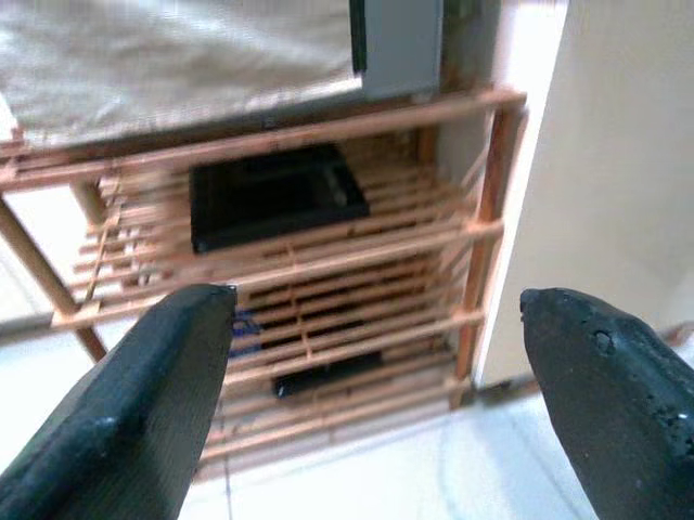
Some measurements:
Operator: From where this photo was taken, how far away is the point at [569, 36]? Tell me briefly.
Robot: Around 46.0 cm.
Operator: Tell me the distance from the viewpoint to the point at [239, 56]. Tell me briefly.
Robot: 41.4 cm or so.
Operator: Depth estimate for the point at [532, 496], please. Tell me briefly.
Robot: Around 74.6 cm.
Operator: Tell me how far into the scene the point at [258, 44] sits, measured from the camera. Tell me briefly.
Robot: Roughly 41.4 cm from the viewpoint.
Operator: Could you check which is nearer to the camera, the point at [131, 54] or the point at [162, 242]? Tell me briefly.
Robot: The point at [131, 54] is nearer.
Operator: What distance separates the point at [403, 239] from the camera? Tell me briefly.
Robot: I'd estimate 63.4 cm.
